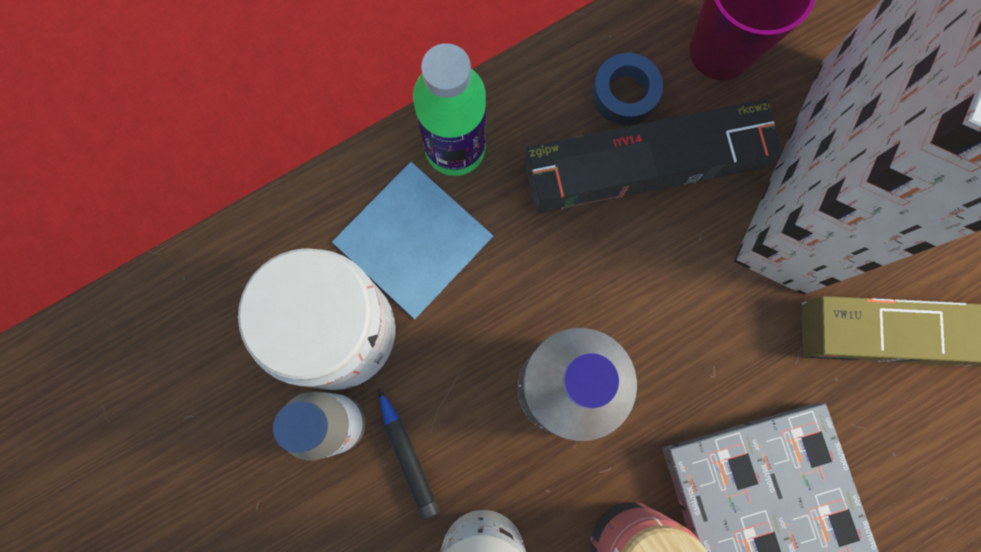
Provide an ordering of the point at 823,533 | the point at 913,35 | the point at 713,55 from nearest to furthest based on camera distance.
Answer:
1. the point at 913,35
2. the point at 823,533
3. the point at 713,55

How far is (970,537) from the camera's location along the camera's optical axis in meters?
0.55

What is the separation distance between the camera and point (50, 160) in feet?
4.85

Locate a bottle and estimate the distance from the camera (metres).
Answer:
(451, 110), 0.486 metres

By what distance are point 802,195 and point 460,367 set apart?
26.9 centimetres

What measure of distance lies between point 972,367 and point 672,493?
0.25m

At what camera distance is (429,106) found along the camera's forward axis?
19.20 inches

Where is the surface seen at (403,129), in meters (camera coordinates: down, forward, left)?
(-0.117, 0.605, 0.070)

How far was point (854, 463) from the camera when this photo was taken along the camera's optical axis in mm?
561

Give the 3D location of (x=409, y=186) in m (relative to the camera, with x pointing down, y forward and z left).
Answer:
(-0.070, 0.593, 0.064)

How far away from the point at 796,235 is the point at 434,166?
273 mm

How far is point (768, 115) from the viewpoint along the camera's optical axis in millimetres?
569

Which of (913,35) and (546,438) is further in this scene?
(546,438)

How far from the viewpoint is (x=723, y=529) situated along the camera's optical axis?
1.734 ft

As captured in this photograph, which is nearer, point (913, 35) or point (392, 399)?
point (913, 35)

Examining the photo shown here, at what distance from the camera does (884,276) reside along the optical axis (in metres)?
0.59

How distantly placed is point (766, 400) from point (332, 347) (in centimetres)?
32.7

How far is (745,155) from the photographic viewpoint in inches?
22.17
